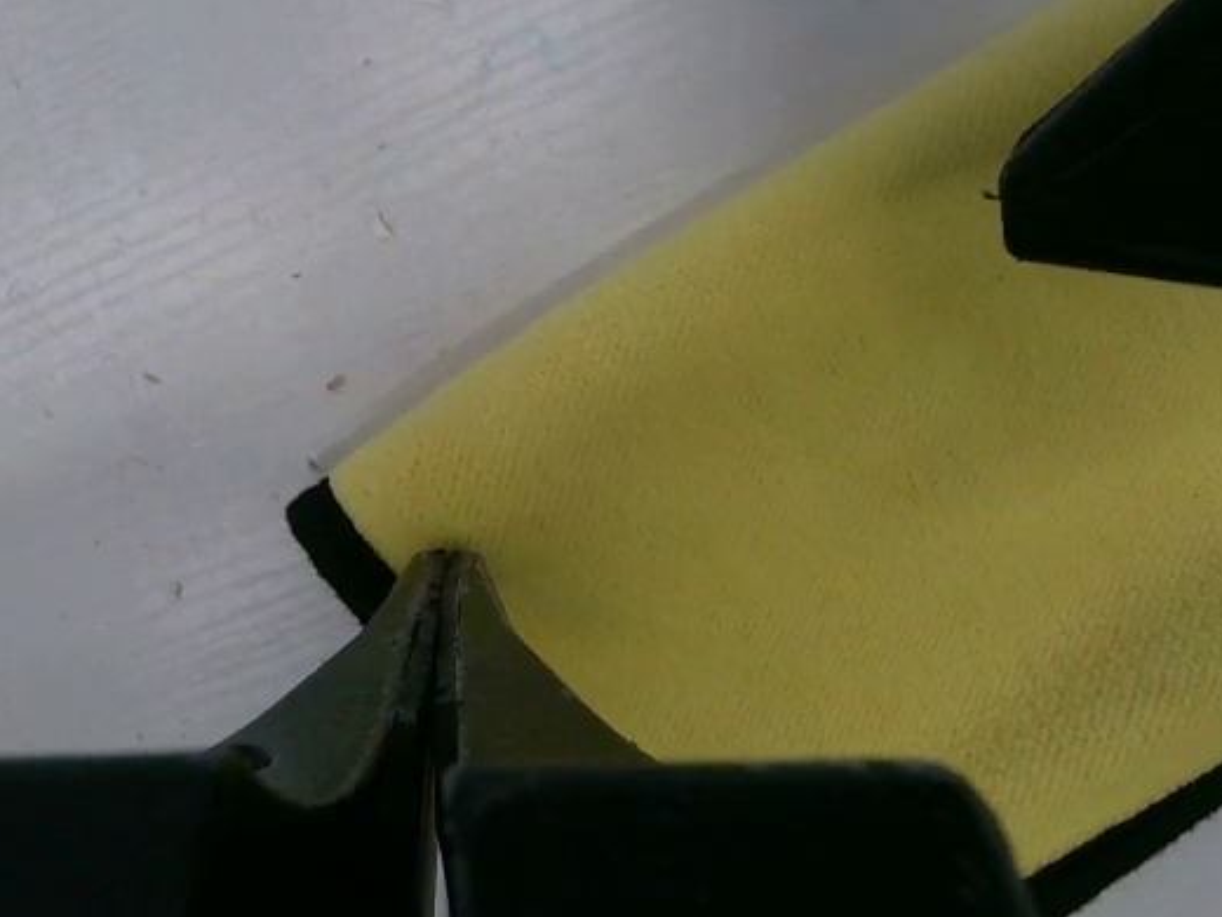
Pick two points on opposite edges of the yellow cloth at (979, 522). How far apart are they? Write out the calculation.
Actual span: about 13.5 cm
Endpoints: (773, 177), (1146, 803)
Apparent span = sqrt((1146 - 773)^2 + (803 - 177)^2) = 729 px
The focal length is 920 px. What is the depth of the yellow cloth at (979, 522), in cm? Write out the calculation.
Distance from the camera = focal length * actual span / apparent span = 920 * 13.5 / 729 = 17.0 cm
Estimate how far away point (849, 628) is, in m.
0.168
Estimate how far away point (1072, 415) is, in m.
0.161
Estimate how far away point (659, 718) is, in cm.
17.2
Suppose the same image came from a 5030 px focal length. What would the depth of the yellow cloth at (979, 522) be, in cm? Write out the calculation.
Distance from the camera = focal length * actual span / apparent span = 5030 * 13.5 / 729 = 93.1 cm
